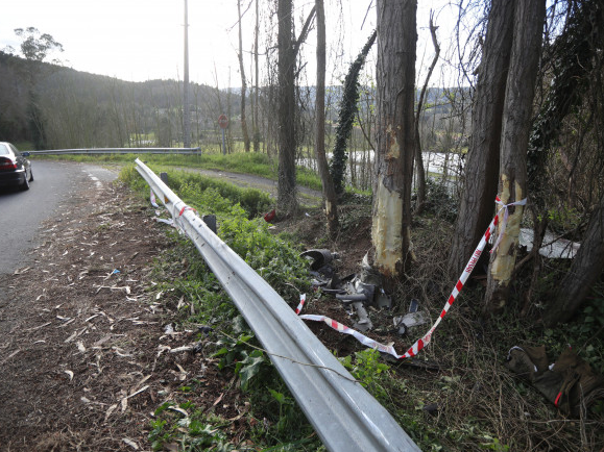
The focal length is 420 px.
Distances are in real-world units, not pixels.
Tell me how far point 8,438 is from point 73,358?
811mm

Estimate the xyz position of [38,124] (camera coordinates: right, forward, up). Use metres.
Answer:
(-25.18, 41.25, 9.72)

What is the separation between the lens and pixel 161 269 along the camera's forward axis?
472cm

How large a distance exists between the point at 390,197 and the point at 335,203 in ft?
9.31

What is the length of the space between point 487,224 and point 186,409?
3370 millimetres

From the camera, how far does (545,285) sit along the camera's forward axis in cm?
372

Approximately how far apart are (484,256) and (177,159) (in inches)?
735

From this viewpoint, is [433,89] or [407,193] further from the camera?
[433,89]

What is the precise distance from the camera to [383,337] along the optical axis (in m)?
3.90

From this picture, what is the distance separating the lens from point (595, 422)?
7.98ft

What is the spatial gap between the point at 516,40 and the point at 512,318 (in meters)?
2.41

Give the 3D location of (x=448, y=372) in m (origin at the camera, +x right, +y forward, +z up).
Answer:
(1.20, 3.36, -1.20)

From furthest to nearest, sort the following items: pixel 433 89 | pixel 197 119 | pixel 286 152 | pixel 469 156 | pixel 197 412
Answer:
pixel 197 119 → pixel 286 152 → pixel 433 89 → pixel 469 156 → pixel 197 412

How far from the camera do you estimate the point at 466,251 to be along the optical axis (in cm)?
434

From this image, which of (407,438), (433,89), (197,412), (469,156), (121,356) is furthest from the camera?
(433,89)

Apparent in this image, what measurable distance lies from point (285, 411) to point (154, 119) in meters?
34.0

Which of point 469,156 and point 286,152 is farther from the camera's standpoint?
point 286,152

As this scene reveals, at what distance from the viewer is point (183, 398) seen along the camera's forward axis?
2629mm

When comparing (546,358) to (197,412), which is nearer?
(197,412)

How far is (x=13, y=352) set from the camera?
3.14 m

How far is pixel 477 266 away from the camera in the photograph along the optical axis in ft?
14.3

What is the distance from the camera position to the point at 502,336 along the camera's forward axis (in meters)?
3.62

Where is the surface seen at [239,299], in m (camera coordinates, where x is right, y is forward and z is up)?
(-0.46, 3.14, -0.55)
